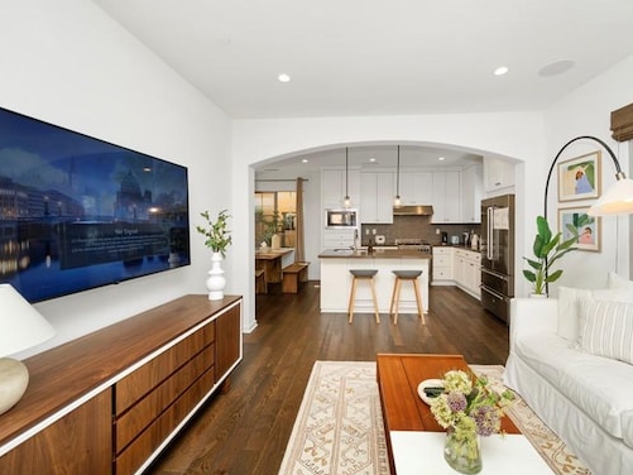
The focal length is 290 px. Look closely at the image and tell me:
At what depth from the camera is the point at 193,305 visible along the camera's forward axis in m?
2.51

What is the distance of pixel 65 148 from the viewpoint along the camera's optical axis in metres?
1.64

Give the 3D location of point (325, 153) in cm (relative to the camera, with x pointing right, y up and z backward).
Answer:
(24, 173, -587)

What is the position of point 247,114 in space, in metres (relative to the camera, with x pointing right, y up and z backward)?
(-0.84, 1.56, -3.71)

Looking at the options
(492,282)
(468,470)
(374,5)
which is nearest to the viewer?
(468,470)

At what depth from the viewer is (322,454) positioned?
1.79m

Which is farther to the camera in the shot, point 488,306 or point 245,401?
point 488,306

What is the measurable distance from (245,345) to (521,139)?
13.8 ft

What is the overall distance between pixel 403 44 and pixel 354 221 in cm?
483

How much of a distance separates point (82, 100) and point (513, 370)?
11.9 feet

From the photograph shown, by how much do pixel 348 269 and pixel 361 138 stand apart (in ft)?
6.78

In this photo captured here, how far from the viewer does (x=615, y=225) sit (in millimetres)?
2355

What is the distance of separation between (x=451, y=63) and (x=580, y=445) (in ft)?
9.39

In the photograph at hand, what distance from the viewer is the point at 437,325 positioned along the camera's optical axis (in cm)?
388

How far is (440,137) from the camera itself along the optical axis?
11.4 feet

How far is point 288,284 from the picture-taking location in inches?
241

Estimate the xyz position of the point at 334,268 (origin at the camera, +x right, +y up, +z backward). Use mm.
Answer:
(335, -498, -4682)

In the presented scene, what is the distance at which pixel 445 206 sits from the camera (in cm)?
657

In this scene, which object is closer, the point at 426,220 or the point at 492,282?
the point at 492,282

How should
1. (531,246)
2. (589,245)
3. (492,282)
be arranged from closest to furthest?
(589,245)
(531,246)
(492,282)

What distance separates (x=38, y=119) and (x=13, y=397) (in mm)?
1302

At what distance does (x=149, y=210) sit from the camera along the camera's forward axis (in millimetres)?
2244

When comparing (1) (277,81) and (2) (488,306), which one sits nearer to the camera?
(1) (277,81)
